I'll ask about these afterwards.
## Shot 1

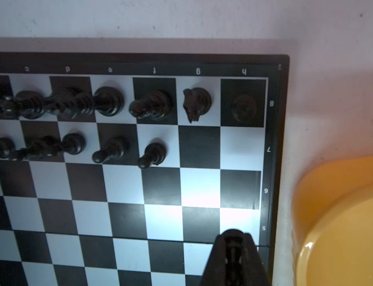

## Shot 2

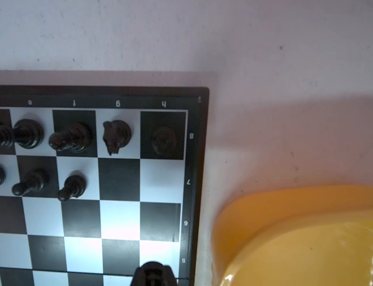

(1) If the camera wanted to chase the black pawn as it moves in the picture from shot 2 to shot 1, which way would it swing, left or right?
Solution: Right
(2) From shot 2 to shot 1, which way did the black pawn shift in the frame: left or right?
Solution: Right
